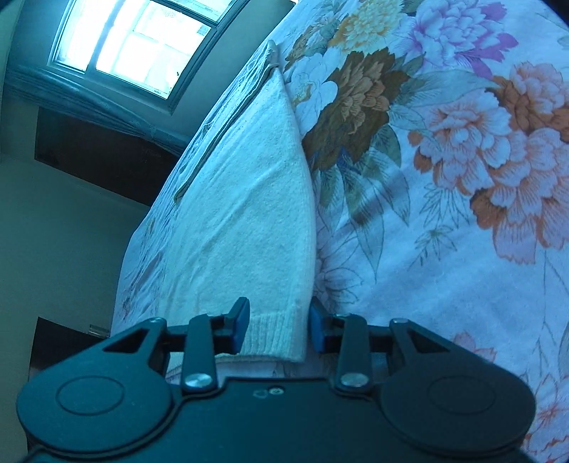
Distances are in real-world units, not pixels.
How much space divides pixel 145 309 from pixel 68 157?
2660 mm

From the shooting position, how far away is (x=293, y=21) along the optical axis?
0.442 meters

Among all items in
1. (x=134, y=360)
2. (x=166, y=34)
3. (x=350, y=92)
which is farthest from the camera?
(x=166, y=34)

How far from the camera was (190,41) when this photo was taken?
166.5cm

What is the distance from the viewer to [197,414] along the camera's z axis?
0.046m

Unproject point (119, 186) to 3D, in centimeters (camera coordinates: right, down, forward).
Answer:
(-179.8, -63.9, 258.3)

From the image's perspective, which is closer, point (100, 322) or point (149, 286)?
point (149, 286)

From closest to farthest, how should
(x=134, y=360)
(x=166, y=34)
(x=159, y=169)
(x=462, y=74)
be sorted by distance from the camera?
1. (x=134, y=360)
2. (x=462, y=74)
3. (x=166, y=34)
4. (x=159, y=169)

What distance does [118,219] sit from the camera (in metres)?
2.575

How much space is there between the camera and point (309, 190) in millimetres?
196

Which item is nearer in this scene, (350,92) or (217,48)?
(350,92)

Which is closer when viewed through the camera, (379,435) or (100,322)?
(379,435)

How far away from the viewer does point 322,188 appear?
0.189 m

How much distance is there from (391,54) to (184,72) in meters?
2.290

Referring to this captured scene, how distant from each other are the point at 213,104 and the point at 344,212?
2315 millimetres

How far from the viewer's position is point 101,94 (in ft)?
5.583

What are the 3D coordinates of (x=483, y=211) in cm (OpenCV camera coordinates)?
(9.0, -1.4, 9.0)

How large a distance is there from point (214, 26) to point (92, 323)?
2.783 metres

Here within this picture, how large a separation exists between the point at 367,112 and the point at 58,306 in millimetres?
2747

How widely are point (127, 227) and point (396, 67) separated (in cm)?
302.8

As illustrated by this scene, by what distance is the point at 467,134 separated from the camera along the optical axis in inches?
3.96

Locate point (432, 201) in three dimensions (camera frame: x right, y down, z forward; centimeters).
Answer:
(7.7, -2.1, 11.5)

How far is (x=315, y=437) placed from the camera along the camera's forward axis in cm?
4.1
